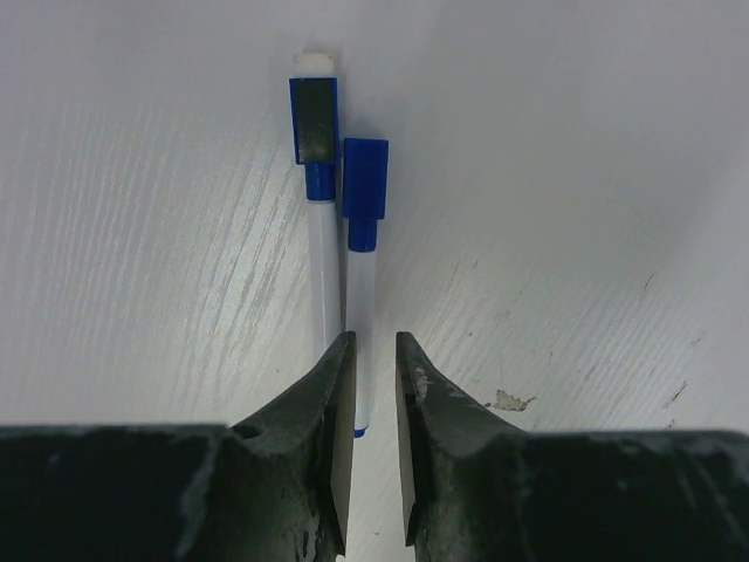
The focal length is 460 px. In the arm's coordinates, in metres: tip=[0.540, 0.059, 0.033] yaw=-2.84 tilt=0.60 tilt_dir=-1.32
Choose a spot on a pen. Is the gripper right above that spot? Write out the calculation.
Pen: pixel (365, 155)
Spot straight below the gripper: (373, 327)
Offset right in the image ~ -0.001 m
Offset up in the image ~ 0.058 m
Image right, in the arm's axes = (cos(yaw), sin(yaw)) = (cos(-2.84), sin(-2.84)) = (-0.955, -0.297)
Image up, in the arm's axes = (-sin(yaw), cos(yaw)) = (0.297, -0.955)
Move = offset right * image right + offset up * image up = -0.001 * (-0.955, -0.297) + 0.058 * (0.297, -0.955) = (0.018, -0.055) m
Target = tip + move = (0.540, 0.059) + (0.018, -0.055) = (0.558, 0.004) m
Distance to move = sqrt(0.018**2 + (-0.055)**2) = 0.058 m
Lined up (within 0.02 m)? 0.058 >= 0.02, so no
